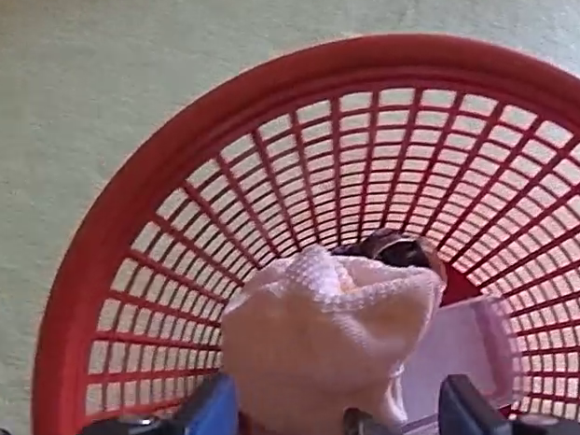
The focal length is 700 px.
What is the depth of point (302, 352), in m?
0.256
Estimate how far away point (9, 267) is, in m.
0.378
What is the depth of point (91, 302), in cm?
17.8
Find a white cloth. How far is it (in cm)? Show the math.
Pixel: (319, 333)
Edges: (223, 326), (404, 362)
Size in pixels = √((404 - 223)² + (362 - 326)²) = 185 px
Physical size ≈ 6.9 cm
Depth = focal length · physical size / size in pixels = 700 · 6.9 / 185 = 26.1 cm
